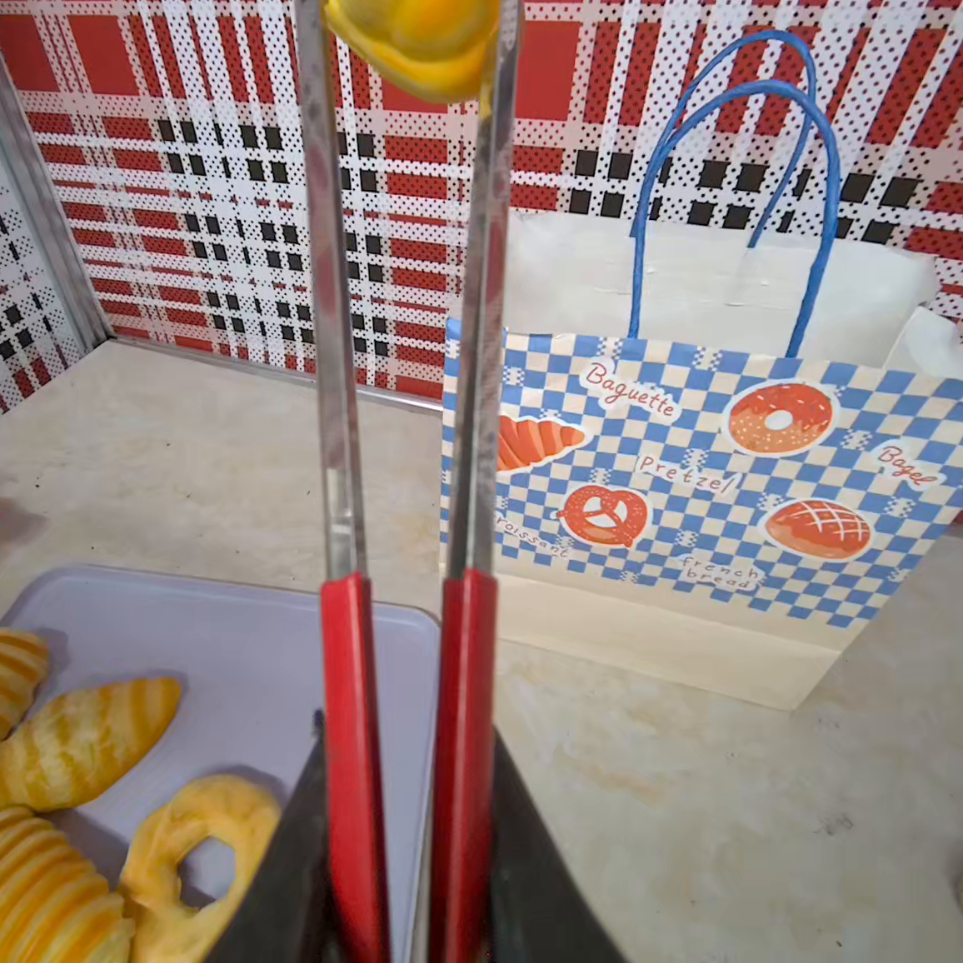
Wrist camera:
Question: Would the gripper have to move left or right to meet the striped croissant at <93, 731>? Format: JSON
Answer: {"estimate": "left"}

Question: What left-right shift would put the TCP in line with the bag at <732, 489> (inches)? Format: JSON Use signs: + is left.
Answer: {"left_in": -7.4}

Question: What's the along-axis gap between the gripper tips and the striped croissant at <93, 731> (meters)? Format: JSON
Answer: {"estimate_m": 0.199}

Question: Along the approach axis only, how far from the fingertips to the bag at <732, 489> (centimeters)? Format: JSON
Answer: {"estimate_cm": 21.1}

